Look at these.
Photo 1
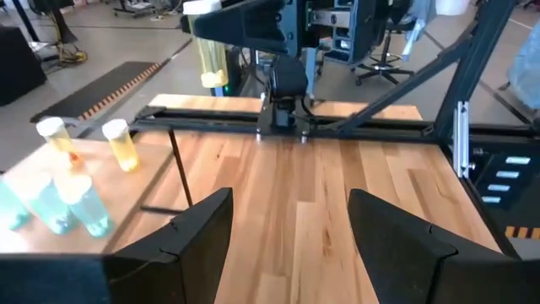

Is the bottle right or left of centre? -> Left.
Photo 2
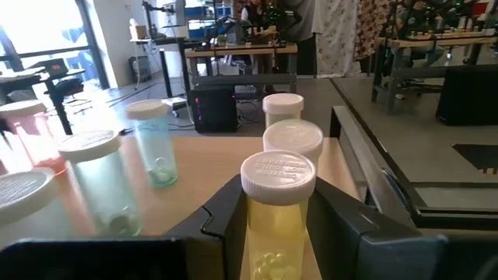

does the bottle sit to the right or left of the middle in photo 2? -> Left.
